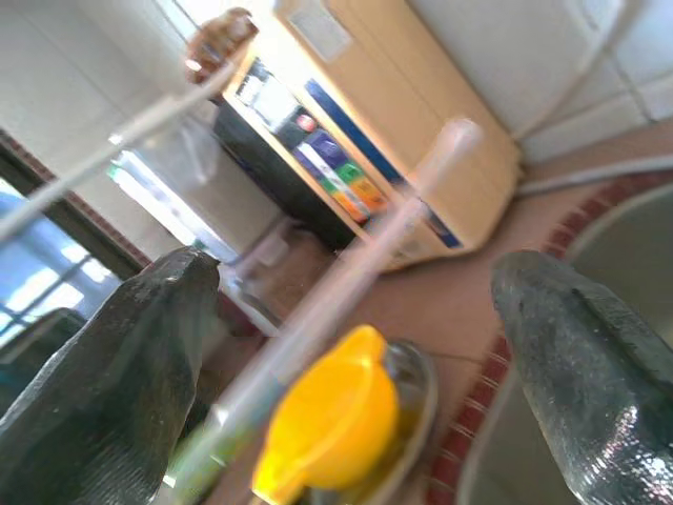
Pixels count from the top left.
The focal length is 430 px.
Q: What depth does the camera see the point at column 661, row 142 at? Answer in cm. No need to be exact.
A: 34
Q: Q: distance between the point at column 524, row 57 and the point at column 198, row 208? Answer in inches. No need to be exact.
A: 16
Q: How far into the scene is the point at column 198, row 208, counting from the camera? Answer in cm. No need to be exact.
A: 53
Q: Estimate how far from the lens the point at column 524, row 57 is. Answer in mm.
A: 399
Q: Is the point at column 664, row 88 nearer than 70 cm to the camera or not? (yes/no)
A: yes
